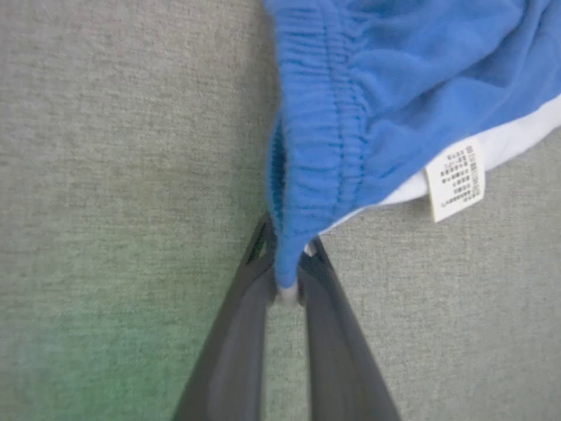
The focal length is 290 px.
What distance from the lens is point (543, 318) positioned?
140mm

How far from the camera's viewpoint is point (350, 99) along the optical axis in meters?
0.076

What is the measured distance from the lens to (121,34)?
0.083 meters

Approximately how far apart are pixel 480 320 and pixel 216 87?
0.477 ft

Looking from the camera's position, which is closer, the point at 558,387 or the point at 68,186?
the point at 68,186

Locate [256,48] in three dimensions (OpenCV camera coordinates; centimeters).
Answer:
(-0.9, -5.7, 9.6)

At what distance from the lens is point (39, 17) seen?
0.077 meters

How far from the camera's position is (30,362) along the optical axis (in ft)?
0.251

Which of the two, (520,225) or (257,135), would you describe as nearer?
(257,135)

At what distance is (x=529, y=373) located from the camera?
0.454 feet

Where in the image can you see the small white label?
(456,178)

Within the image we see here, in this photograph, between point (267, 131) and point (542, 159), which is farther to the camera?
point (542, 159)

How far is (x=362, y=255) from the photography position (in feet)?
0.352

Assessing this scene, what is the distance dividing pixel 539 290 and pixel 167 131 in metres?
0.182

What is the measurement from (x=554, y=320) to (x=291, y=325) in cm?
14.4

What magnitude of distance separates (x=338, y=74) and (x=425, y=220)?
0.072 m

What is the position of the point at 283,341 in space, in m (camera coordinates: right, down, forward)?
(0.001, 0.045, 0.099)

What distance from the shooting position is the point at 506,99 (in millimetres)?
93
